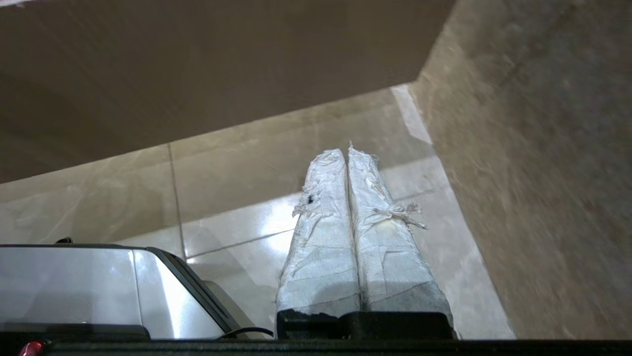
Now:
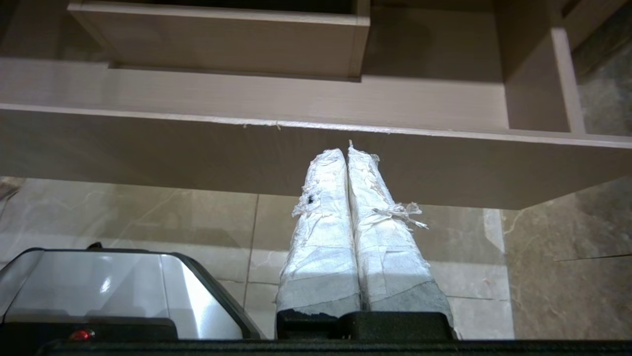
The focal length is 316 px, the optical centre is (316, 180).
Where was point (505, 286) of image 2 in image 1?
[442, 174]
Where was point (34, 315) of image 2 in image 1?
out of view
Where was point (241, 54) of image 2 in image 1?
out of view
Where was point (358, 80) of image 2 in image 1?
out of view
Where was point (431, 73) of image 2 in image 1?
out of view
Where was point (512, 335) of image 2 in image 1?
[462, 216]
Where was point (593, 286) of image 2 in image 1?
[500, 122]
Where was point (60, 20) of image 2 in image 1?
out of view
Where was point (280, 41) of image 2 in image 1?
out of view
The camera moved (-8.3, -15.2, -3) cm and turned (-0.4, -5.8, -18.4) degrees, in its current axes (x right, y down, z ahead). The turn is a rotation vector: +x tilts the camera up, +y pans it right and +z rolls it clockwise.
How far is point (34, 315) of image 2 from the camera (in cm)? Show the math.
Match in image 1: out of view, so can't triangulate
Depth ≈ 44.5 cm
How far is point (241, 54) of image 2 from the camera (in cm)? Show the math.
Match in image 1: out of view, so can't triangulate
Depth ≈ 50.5 cm
